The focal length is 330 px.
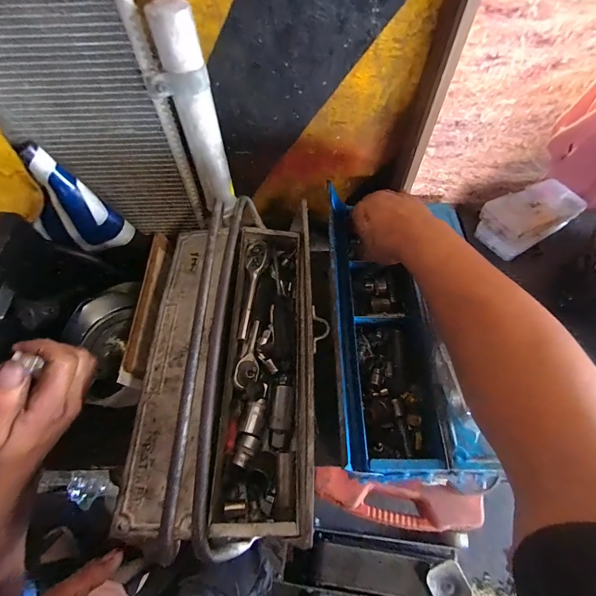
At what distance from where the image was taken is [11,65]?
32.1 centimetres

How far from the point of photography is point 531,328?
23.4 cm

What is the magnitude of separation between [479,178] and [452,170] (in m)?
0.047

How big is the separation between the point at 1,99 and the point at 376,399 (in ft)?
1.711

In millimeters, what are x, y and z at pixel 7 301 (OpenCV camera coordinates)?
(-326, 4, 368)

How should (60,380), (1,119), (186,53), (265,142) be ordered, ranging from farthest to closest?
(265,142) > (1,119) > (186,53) > (60,380)

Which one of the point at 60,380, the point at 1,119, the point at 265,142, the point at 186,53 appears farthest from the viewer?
the point at 265,142

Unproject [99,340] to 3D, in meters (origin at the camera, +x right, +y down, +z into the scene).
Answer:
(-0.250, 0.054, 0.413)

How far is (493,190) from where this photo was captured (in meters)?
0.495

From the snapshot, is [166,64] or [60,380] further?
[166,64]

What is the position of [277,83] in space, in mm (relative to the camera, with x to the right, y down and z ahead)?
(-26, -269, 411)

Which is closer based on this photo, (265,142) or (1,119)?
(1,119)

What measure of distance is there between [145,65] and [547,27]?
39.6 cm

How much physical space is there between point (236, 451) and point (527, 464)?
25.4cm

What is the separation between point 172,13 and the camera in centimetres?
27.5

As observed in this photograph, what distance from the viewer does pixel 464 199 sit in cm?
50.9

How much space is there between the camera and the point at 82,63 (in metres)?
0.325

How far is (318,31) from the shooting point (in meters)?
0.362

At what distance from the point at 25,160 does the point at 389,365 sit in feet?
1.608

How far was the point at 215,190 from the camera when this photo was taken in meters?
0.427

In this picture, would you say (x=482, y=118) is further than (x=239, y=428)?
Yes

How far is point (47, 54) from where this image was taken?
1.041 feet

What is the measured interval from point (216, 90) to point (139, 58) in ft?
0.374
